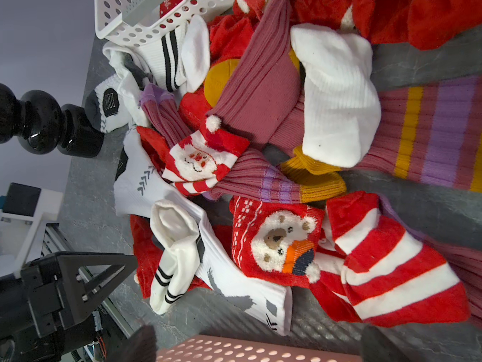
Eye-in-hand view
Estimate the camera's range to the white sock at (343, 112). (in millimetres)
About 198 millimetres.

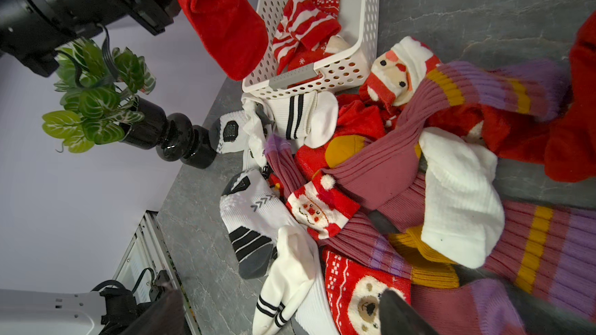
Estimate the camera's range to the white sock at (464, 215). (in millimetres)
About 208 millimetres.

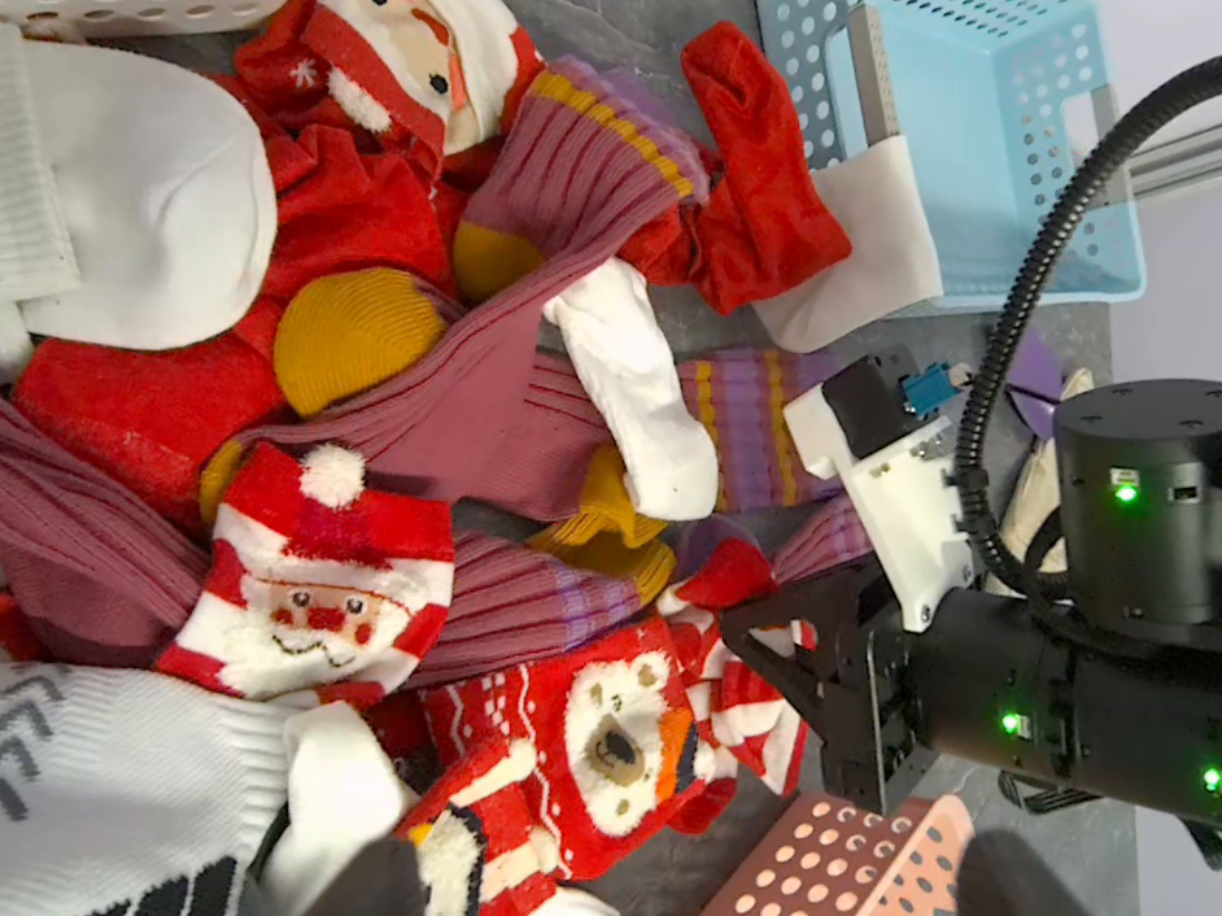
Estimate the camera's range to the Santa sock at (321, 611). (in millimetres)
About 266 millimetres.

